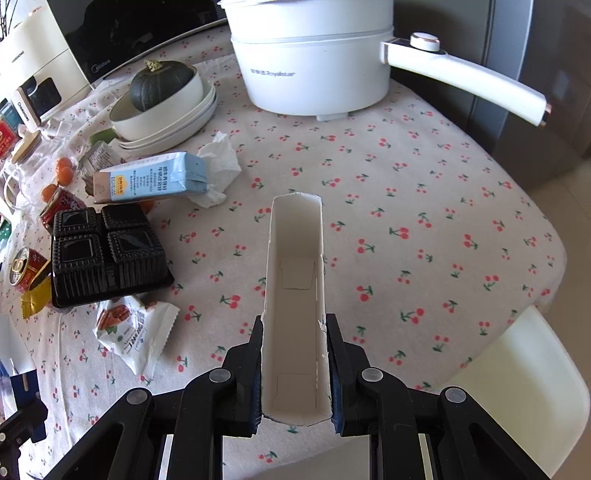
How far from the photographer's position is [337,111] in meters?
0.31

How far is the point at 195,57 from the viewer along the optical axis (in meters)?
0.40

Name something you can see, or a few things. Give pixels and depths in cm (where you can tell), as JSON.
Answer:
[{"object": "snack wrapper", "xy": [136, 332], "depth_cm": 20.1}, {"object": "black plastic tray", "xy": [103, 254], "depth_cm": 17.9}, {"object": "cherry-print tabletop", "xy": [424, 206], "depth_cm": 23.4}, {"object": "milk carton", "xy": [151, 179], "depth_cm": 21.6}, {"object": "narrow blue carton", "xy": [295, 280]}]

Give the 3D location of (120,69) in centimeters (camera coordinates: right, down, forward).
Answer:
(-35.2, -35.9, 36.9)

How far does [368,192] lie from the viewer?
0.826ft

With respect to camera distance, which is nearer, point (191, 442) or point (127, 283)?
point (191, 442)

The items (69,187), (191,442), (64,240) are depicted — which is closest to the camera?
(191,442)

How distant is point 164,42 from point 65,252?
16.00 inches

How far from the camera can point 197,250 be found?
0.24 m

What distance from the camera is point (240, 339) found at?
0.19 meters

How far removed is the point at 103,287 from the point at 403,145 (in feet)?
1.10

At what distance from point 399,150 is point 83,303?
1.145ft

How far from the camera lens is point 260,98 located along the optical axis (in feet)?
1.06

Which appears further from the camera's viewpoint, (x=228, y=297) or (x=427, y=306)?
(x=228, y=297)

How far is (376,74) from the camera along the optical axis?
28.1 cm

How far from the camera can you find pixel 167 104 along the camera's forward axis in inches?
11.34

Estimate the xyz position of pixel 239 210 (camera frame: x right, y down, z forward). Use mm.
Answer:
(-55, -37, 261)

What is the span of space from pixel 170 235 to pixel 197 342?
4.68 inches
